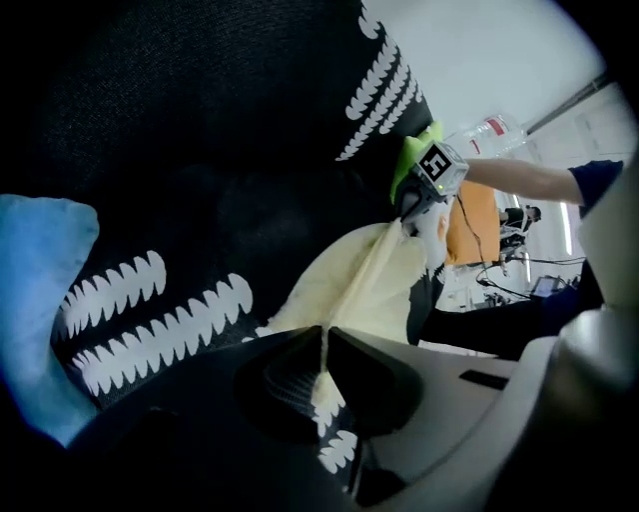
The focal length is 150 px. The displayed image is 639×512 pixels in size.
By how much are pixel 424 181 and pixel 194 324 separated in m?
0.418

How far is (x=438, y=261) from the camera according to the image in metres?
0.470

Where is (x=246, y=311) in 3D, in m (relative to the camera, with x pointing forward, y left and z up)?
(0.137, 0.075, -0.056)

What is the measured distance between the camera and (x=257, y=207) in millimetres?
172

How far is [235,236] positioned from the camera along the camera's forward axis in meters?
0.149

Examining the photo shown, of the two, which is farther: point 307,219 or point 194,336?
point 307,219

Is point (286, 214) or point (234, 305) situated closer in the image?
point (234, 305)

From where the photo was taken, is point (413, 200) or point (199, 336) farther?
point (413, 200)

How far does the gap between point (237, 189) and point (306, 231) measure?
0.346 feet

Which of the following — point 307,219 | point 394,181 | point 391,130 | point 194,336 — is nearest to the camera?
point 194,336

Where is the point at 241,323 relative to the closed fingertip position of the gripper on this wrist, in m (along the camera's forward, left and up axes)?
(0.020, 0.086, -0.013)

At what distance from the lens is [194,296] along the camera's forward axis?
0.111m

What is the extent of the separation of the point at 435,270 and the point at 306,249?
62.9 cm

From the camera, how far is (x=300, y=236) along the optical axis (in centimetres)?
20.3

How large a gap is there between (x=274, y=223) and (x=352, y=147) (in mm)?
251

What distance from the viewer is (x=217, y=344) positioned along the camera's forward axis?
109 millimetres

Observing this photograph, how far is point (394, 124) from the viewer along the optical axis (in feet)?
0.860

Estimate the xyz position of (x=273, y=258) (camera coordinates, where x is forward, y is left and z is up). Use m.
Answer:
(0.173, 0.057, -0.003)

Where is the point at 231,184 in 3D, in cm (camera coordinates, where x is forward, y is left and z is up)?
(15.5, 10.7, 8.5)

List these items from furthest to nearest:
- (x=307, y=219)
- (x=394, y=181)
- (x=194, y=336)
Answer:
(x=394, y=181)
(x=307, y=219)
(x=194, y=336)

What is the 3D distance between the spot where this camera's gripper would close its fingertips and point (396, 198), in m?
0.347

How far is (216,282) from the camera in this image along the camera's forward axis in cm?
12.7

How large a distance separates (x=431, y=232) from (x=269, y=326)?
0.528 meters

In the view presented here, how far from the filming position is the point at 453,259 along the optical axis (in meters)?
0.584

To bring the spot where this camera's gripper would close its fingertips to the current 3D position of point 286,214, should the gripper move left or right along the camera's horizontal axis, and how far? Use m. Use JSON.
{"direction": "left", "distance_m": 0.056}

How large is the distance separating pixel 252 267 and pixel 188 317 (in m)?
0.079
